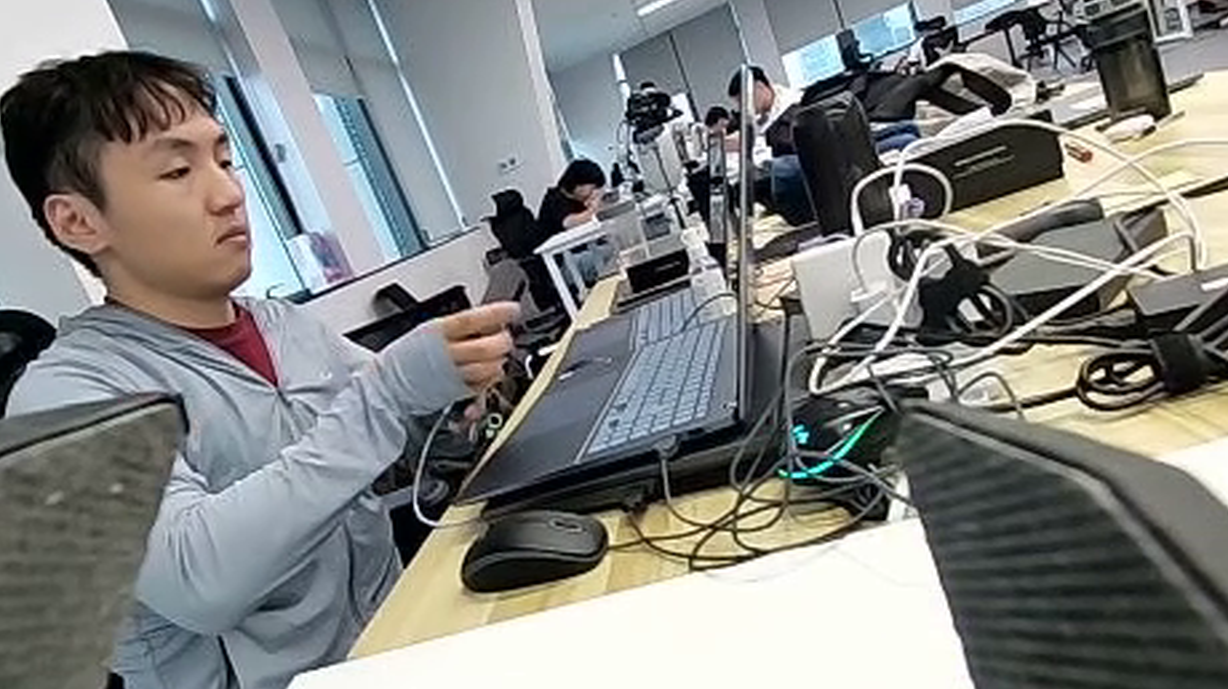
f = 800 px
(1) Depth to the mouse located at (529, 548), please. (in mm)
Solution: About 588 millimeters
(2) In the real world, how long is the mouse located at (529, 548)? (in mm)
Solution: About 109 millimeters
